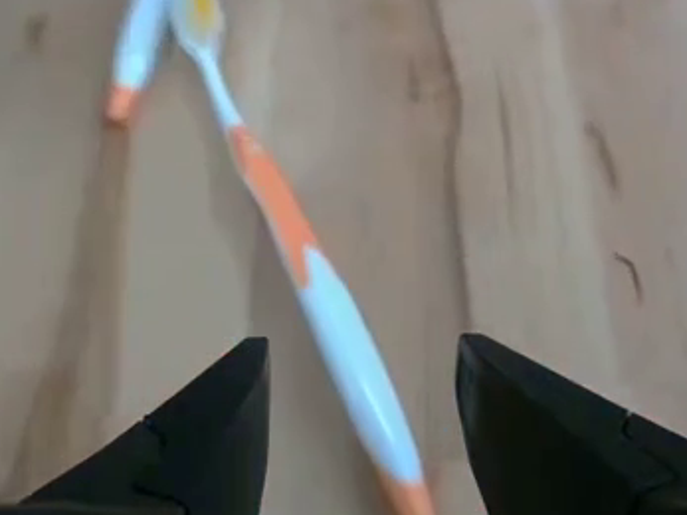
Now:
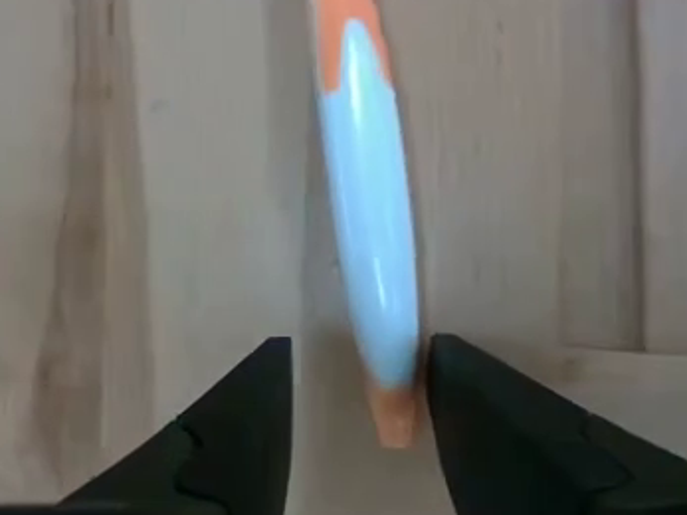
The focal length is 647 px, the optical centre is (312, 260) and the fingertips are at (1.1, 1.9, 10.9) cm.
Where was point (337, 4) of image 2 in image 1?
[295, 235]
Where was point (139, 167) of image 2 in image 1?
[116, 336]
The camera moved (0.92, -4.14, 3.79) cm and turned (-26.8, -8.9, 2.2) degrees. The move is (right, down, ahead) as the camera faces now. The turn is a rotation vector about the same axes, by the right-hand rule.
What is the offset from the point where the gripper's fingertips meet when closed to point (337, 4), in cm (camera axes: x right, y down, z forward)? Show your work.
Same point in image 1: (295, 235)
Lens distortion: small
With the camera's turn undone = (295, 235) rotated by (26.8, 8.9, -2.2) degrees = (395, -103)
Shift in y = -103 - 4 = -107 px
Pixels from centre = -103 - 260 = -363 px
Depth = (focal length × move down - pixels from centre × move ahead) / shift = (647 × (-4.14) - (-363) × 3.79) / (-107) = (-2678.58 - (-1375.77)) / (-107) = -1302.81 / (-107) = 12.2 cm
Right of the camera = (x - centre x) × depth / focal length = (337 - 312) × 12.2 / 647 = 0.5 cm
Down from the camera = (y - centre y) × depth / focal length = (4 - 260) × 12.2 / 647 = -4.8 cm
From the fingertips = (right, down, depth) - fingertips = (0.5, -4.8, 12.2) - (1.1, 1.9, 10.9) = (-0.6, -6.7, 1.3) cm
Would closing now pinch that exact spot? no
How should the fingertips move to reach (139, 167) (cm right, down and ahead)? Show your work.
Same point in image 1: (116, 336)
Lens distortion: small
With the camera's turn undone = (116, 336) rotated by (26.8, 8.9, -2.2) degrees = (213, 31)
Shift in y = 31 - 167 = -136 px
Pixels from centre = 31 - 260 = -229 px
Depth = (focal length × move down - pixels from centre × move ahead) / shift = (647 × (-4.14) - (-229) × 3.79) / (-136) = (-2678.58 - (-867.91)) / (-136) = -1810.67 / (-136) = 13.3 cm
Right of the camera = (x - centre x) × depth / focal length = (139 - 312) × 13.3 / 647 = -3.6 cm
Down from the camera = (y - centre y) × depth / focal length = (167 - 260) × 13.3 / 647 = -1.9 cm
From the fingertips = (right, down, depth) - fingertips = (-3.6, -1.9, 13.3) - (1.1, 1.9, 10.9) = (-4.7, -3.8, 2.4) cm
Would closing now pinch that exact spot? no
